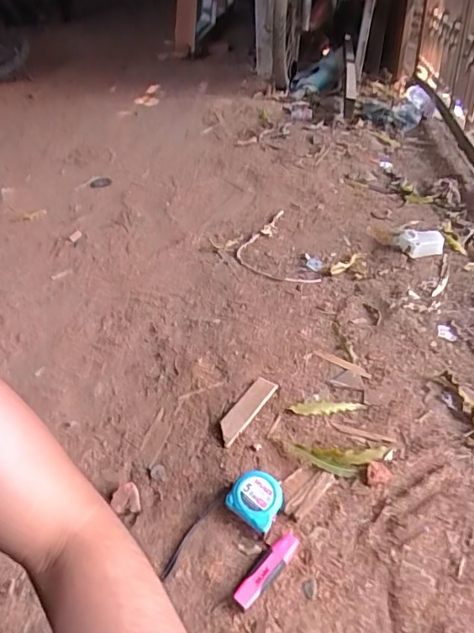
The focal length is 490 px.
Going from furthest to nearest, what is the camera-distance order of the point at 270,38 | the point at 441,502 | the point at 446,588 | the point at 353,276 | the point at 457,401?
the point at 270,38
the point at 353,276
the point at 457,401
the point at 441,502
the point at 446,588

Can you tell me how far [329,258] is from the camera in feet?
3.655

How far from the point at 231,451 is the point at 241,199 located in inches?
34.29

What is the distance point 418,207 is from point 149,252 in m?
0.724

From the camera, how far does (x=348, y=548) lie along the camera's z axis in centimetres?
60.5

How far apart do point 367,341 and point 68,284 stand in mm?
666

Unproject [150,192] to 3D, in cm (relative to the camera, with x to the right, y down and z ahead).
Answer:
(-26.0, -37.4, 148.6)

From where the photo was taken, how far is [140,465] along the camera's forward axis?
72.4cm

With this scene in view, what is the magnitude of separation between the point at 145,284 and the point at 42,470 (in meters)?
0.773

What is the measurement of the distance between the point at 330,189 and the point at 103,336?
2.588ft

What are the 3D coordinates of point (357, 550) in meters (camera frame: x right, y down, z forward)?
(0.148, 0.286, 0.603)

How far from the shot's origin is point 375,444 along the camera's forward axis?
0.711 metres

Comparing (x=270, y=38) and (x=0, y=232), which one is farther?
(x=270, y=38)

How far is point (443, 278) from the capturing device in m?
1.029

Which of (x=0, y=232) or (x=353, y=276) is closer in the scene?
(x=353, y=276)

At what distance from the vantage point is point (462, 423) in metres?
0.738

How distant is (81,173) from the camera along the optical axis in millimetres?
1692

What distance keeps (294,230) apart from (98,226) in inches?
20.26

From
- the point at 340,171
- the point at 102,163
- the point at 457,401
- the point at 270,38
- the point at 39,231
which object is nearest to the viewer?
the point at 457,401

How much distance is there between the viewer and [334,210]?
4.252 feet

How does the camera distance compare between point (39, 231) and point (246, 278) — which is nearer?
point (246, 278)

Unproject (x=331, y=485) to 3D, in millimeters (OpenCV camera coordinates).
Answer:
(128, 228, 665)

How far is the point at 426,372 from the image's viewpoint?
32.21 inches
